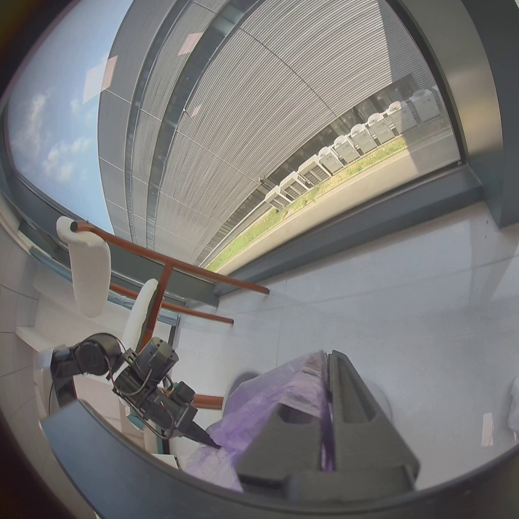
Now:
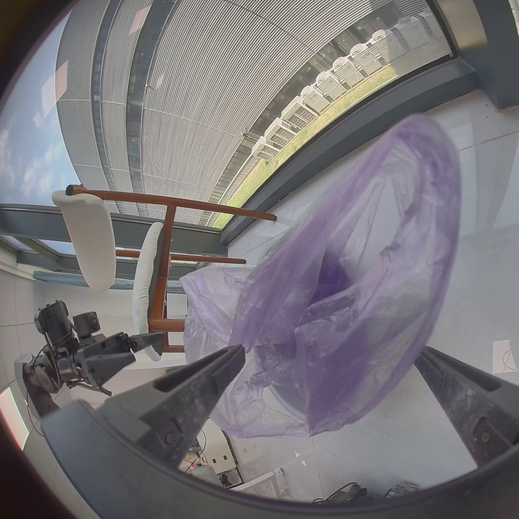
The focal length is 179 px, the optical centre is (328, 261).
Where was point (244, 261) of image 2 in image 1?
[232, 321]
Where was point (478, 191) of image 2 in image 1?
[464, 321]
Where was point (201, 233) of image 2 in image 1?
[196, 279]
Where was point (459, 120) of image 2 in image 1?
[457, 238]
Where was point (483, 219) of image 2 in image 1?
[463, 350]
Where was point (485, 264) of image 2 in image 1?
[457, 394]
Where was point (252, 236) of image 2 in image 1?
[245, 299]
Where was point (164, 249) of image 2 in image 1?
[156, 305]
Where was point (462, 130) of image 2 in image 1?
[460, 250]
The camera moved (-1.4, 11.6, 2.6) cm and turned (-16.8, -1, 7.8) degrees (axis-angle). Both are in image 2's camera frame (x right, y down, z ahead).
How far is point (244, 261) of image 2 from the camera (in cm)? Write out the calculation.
Same point in image 1: (232, 321)
Lens distortion: too large to triangulate
Depth by eye ≈ 89.2 cm
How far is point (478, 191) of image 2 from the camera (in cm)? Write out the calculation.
Same point in image 1: (464, 321)
Lens distortion: too large to triangulate
Depth by eye ≈ 24.5 cm
